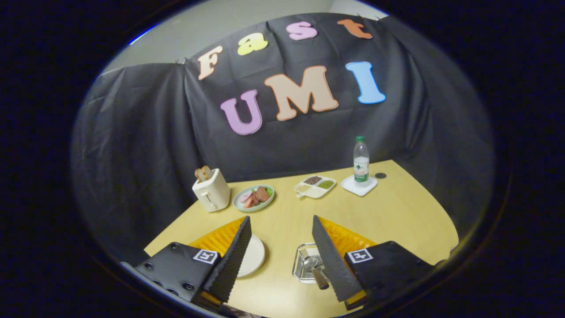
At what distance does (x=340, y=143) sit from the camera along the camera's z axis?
0.767 meters

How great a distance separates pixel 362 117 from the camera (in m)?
0.667

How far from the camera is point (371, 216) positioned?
14.20 inches

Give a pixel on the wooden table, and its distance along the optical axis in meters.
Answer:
(397, 211), 0.329 meters

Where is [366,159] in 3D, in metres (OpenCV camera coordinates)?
(0.296, -0.023, 0.476)

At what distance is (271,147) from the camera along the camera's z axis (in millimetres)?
885

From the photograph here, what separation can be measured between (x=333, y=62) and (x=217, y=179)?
3.088 ft

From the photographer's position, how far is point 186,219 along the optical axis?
550 millimetres

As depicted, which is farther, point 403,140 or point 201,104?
point 201,104

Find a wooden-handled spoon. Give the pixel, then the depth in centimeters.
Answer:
(315, 269), 22.8 centimeters

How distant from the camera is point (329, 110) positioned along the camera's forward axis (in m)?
0.706

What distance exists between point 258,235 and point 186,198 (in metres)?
0.895

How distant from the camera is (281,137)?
33.20 inches

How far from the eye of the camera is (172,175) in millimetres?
845

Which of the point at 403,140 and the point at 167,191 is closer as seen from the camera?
the point at 403,140

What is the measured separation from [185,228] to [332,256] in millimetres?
687

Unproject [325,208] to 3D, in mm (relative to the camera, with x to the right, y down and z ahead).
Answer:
(137, 174, 472)

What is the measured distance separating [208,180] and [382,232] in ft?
2.327

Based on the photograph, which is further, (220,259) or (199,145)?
(199,145)

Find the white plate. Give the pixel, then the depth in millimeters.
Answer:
(254, 256), 311 millimeters
